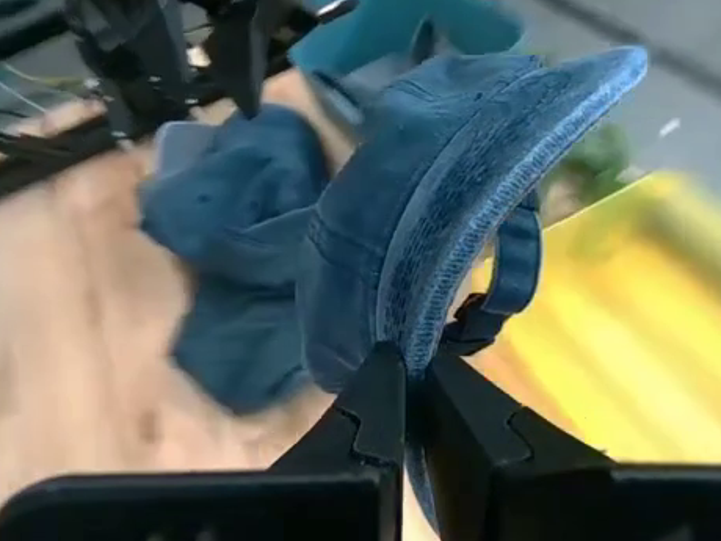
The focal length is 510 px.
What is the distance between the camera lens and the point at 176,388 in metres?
0.468

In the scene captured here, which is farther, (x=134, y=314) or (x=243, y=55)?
(x=134, y=314)

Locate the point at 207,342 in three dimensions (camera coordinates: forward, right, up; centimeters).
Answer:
(44.8, -13.4, -6.3)

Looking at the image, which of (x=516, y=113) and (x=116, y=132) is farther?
(x=116, y=132)

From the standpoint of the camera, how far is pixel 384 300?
11.0cm

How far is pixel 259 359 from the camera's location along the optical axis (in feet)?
1.377

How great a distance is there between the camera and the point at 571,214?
0.443m

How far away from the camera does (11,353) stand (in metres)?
0.535

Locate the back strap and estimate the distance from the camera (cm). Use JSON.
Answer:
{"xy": [516, 275], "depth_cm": 11.9}

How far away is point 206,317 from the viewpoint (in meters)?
0.483

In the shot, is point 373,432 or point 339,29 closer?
point 373,432

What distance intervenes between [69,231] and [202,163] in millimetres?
233

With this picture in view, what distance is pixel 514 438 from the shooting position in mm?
64

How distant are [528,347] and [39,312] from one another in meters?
0.515

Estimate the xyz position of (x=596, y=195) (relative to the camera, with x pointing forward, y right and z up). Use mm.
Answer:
(430, 202, 64)

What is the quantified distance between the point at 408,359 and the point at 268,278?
0.388 m

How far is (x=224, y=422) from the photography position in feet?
1.432
